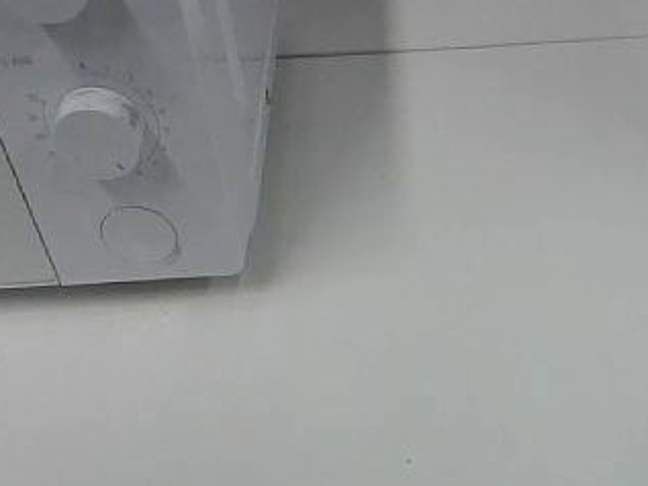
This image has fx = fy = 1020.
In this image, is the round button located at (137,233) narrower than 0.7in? No.
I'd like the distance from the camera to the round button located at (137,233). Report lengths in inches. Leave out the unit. 19.6
